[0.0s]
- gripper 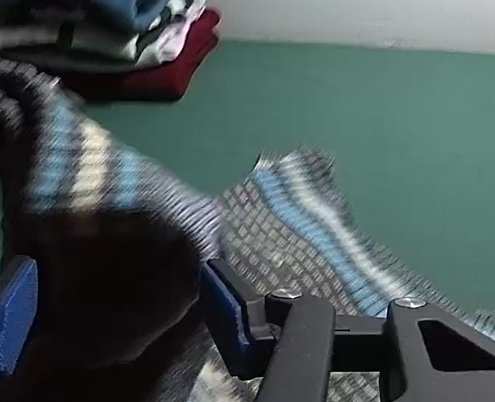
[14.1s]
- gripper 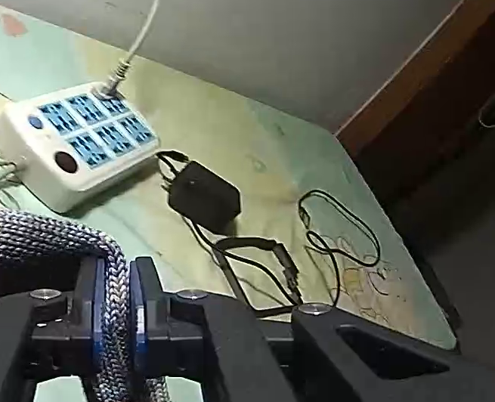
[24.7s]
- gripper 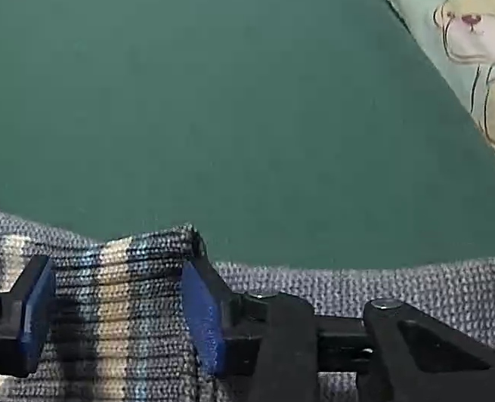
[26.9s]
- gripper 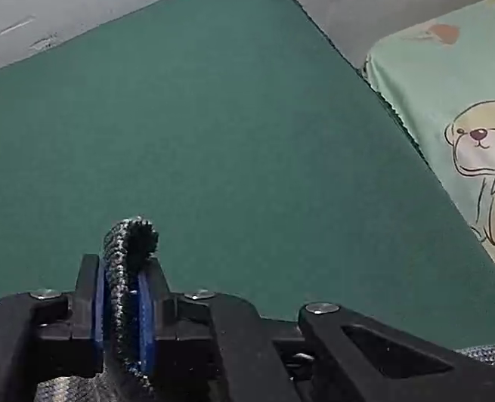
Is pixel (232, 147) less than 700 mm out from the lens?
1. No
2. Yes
2.
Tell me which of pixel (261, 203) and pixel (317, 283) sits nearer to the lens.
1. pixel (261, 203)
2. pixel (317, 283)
2.
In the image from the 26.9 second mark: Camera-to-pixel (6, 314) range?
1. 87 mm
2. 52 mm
1.
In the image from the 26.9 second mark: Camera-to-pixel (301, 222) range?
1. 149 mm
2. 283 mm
2.
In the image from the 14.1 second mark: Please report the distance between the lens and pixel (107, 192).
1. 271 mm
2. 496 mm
2.
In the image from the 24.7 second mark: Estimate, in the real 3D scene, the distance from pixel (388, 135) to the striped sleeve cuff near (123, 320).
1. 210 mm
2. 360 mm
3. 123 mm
3.
